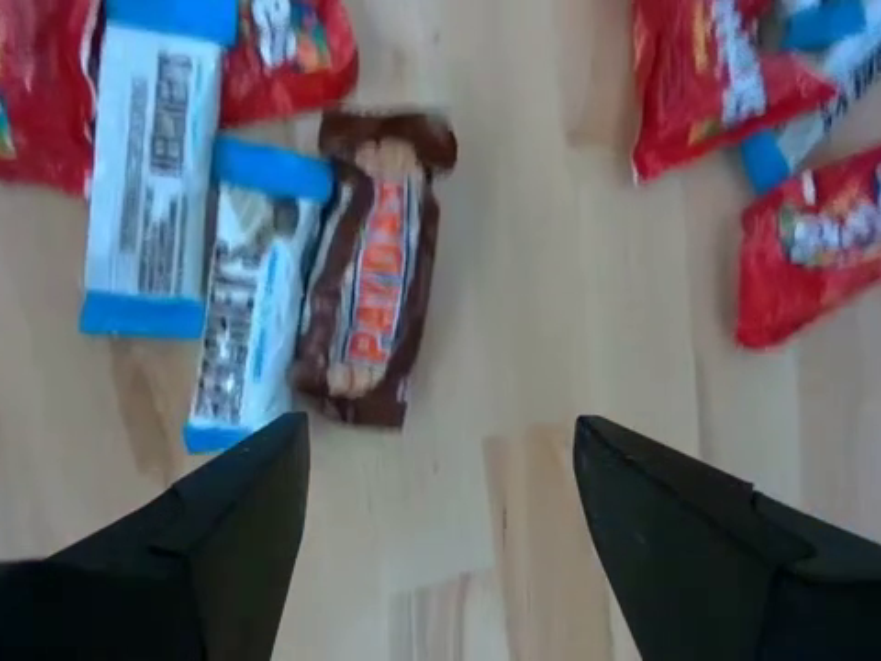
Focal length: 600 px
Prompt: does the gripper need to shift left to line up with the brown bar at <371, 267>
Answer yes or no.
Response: yes

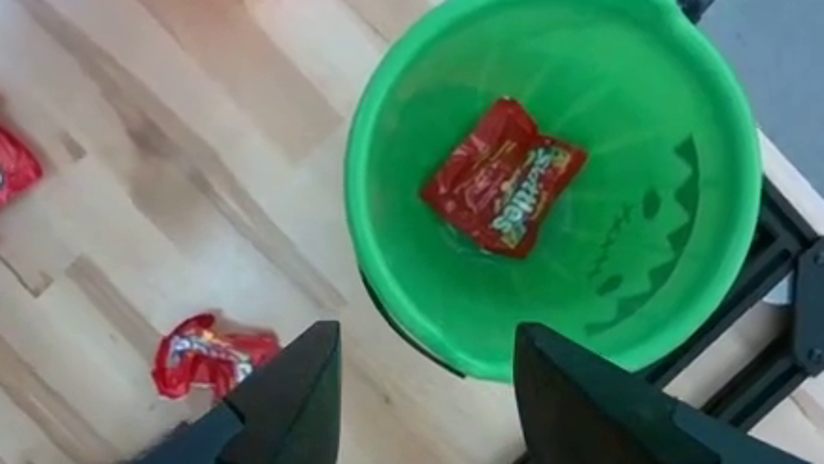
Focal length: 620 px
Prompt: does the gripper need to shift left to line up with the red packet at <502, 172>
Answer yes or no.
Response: no

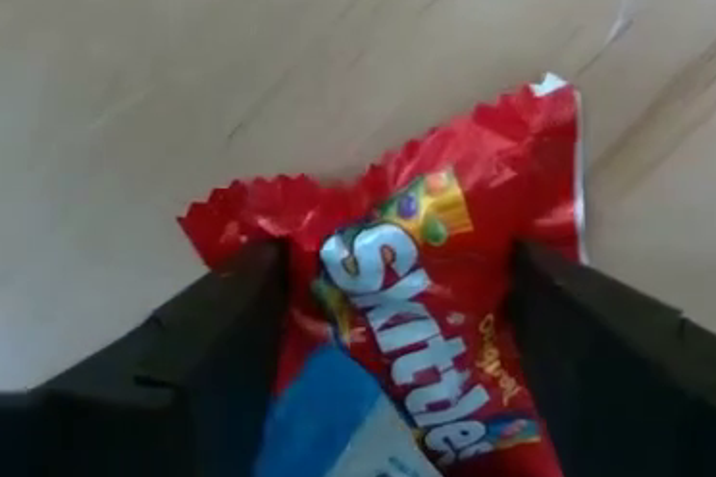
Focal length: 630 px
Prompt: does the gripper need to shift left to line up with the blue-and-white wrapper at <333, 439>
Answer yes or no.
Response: yes

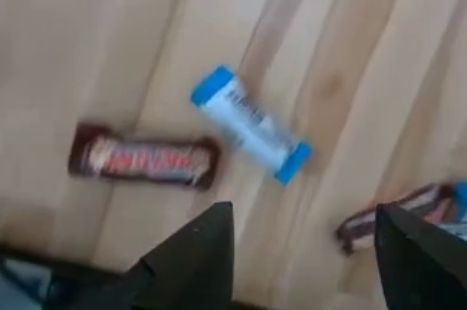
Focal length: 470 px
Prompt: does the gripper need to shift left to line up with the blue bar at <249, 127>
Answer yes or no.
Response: yes

